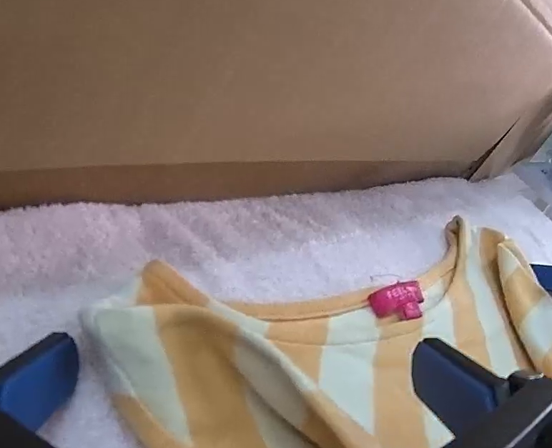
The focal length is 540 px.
[request] Can you measure the point at (174, 136) to the point at (545, 336)? Give it in inches.
[reply] About 9.0 inches.
[request] Can you measure the point at (246, 168) to the point at (289, 230)? Give it in inches.
[reply] About 1.5 inches.
[request] Can you measure the point at (493, 242) to the point at (382, 33)? Give it in inches.
[reply] About 7.1 inches.
[request] Is the point at (493, 242) farther from the camera than the point at (289, 230)?
[reply] Yes.
[request] Tell me if the point at (195, 8) is farther away than the point at (246, 168).
[reply] No.
[request] What's the camera depth reading for the point at (382, 33)? Give it in inches.
[reply] About 8.8 inches.
